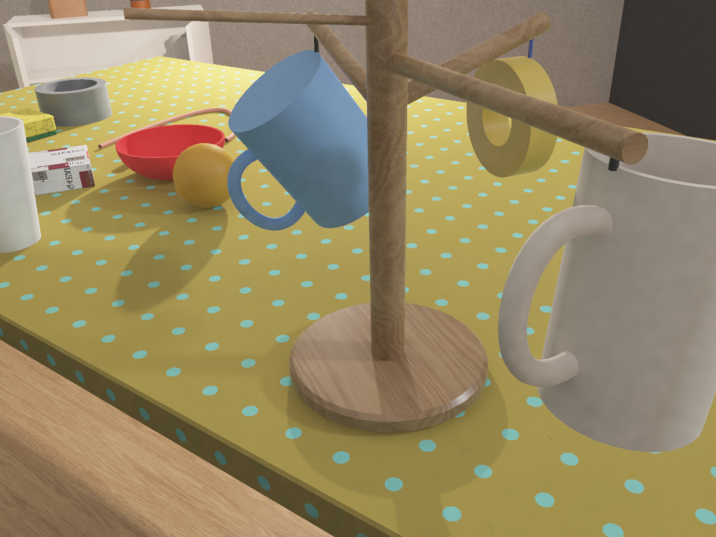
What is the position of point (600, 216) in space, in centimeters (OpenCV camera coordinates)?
(8.0, -1.7, 22.4)

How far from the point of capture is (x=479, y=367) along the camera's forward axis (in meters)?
0.44

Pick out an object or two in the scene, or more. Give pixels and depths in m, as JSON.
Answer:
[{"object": "ball", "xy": [203, 174], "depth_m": 0.677}]

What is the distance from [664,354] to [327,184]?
0.29m

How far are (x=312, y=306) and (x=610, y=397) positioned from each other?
12.65 inches

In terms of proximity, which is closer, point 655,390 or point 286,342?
point 655,390

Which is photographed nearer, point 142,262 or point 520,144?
point 520,144

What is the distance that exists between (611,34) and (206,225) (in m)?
3.97

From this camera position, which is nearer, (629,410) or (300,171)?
(629,410)

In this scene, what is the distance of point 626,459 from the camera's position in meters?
0.39

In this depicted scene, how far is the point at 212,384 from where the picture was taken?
1.501 feet

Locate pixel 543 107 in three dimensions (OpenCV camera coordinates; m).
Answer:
(0.067, -0.058, 0.246)

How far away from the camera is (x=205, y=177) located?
0.68 m

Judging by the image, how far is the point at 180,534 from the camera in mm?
1427

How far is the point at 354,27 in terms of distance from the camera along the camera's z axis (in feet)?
11.82

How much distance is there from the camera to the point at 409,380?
0.43 m

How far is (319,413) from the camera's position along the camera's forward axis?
1.389ft

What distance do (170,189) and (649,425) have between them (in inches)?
24.77
